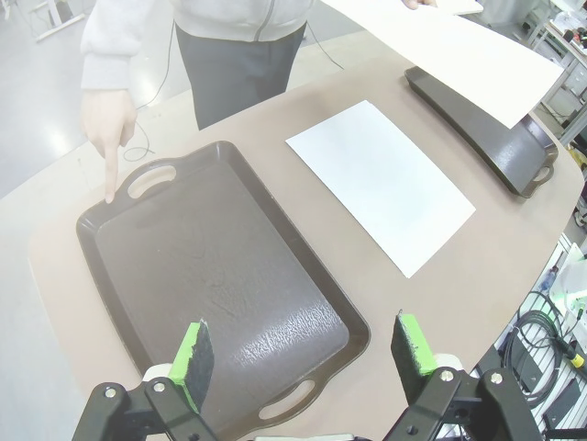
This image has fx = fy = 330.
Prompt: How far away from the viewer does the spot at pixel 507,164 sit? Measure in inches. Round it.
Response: approximately 25 inches

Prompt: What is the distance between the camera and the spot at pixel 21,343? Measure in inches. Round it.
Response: approximately 45 inches

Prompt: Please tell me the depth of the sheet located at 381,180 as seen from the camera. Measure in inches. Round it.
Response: approximately 22 inches

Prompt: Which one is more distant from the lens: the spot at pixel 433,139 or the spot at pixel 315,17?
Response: the spot at pixel 315,17

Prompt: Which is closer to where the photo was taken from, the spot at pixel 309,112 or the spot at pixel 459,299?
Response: the spot at pixel 459,299

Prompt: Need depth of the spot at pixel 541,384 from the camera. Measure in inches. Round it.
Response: approximately 24 inches

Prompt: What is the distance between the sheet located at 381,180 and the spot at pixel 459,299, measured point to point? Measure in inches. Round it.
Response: approximately 10 inches

